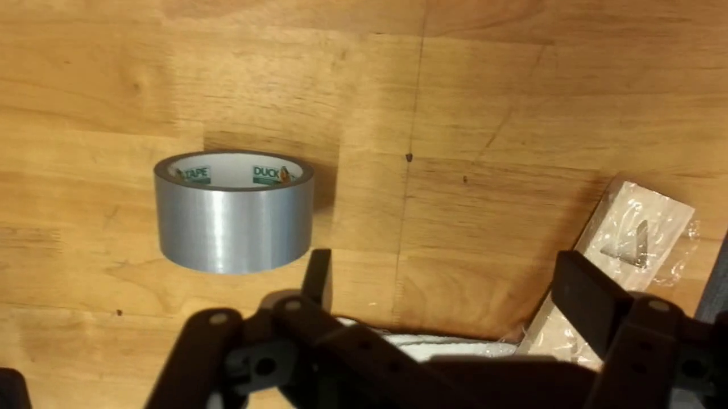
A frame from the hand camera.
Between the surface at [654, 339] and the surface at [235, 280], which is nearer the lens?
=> surface at [654, 339]
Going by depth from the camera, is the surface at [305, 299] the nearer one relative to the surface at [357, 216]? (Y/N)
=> Y
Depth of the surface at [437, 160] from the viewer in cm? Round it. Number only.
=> 29
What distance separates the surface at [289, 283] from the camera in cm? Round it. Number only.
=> 33
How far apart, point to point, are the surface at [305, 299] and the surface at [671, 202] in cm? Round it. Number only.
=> 27
